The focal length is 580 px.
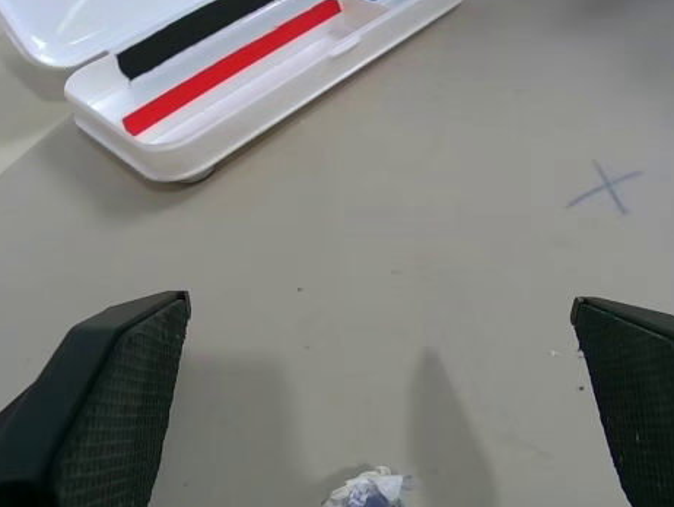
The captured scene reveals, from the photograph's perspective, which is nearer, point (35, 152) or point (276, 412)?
point (276, 412)

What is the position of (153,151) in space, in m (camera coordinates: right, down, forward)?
(-0.070, -0.039, 0.223)

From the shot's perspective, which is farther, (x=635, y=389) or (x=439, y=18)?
(x=439, y=18)

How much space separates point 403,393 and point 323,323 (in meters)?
0.035

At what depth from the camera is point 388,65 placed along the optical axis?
27.1 centimetres

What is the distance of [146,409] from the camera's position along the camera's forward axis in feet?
0.266

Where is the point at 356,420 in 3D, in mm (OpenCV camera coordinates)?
(5, 47, 159)

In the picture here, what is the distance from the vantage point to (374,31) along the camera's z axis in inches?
10.37

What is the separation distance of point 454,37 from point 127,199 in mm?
169

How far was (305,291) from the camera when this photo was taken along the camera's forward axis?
19.0 cm

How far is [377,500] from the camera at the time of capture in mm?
127

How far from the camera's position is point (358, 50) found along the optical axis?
0.855 feet

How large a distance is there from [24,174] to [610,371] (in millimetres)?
255

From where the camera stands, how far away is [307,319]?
184 millimetres

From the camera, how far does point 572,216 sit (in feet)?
0.625

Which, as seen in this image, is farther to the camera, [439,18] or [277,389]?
[439,18]

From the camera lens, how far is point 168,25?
276 millimetres

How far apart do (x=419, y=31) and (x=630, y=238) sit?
0.518 ft

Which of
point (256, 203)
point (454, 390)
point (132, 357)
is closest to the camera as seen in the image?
point (132, 357)

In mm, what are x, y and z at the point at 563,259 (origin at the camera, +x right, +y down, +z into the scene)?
(71, 2, 180)

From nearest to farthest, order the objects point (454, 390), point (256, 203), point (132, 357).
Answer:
point (132, 357) → point (454, 390) → point (256, 203)

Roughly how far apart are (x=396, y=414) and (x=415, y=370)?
1.5 cm
